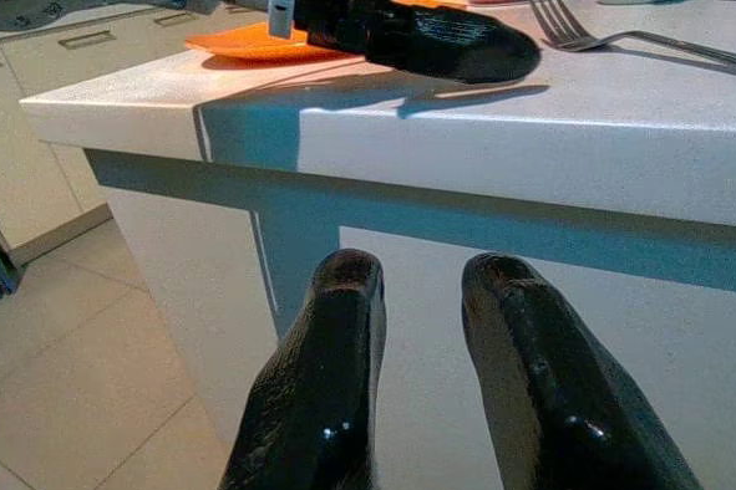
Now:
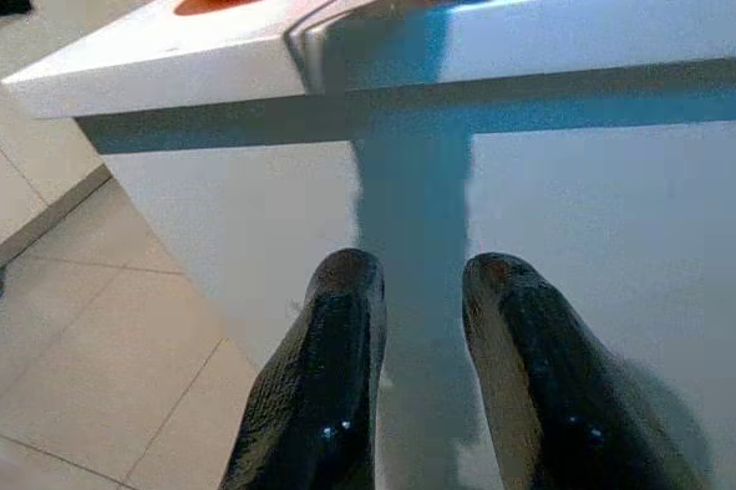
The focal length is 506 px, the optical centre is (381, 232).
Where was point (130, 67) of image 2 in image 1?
[132, 112]
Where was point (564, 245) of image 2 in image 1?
hidden
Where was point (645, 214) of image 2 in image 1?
hidden
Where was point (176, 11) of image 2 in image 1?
[203, 64]
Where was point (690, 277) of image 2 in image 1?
hidden
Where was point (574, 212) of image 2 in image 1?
hidden
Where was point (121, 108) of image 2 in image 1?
[121, 148]
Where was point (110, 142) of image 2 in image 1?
[113, 175]
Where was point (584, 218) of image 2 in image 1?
hidden
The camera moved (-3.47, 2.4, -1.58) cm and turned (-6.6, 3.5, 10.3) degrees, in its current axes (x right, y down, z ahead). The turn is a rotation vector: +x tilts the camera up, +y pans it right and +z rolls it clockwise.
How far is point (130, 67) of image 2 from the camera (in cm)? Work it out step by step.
In image 1: (132, 112)
Lens distortion: small
Corrected for the turn = (132, 112) rotated by (6.6, -3.5, -10.3) degrees = (60, 97)
Shift in x = 60 − 130 = -70 px
Pixels from centre = 60 − 381 = -321 px
Depth = (focal length × move right − pixels from centre × move ahead) / shift = (506 × (-3.47) − (-321) × (-1.58)) / (-70) = (-1755.82 − 507.18) / (-70) = -2263 / (-70) = 32.3 cm
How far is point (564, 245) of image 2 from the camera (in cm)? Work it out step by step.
In image 1: hidden, so can't triangulate
Depth by eye ≈ 31.7 cm
